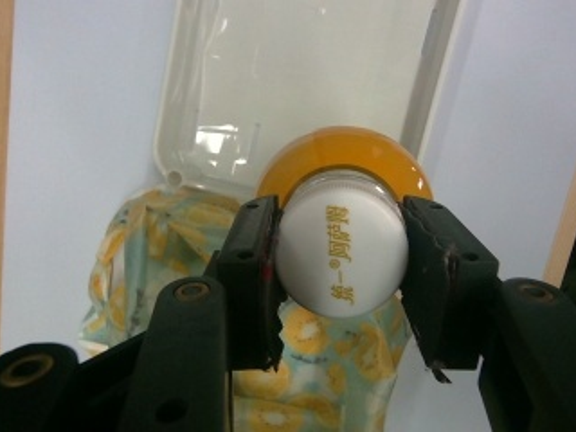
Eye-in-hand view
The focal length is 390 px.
Which one's nearer, point (423, 132) or point (74, 341)? Point (423, 132).
Which one's nearer, point (341, 290) or point (92, 78)? Point (341, 290).
Which one's nearer, point (83, 60) or point (440, 27)? Point (440, 27).
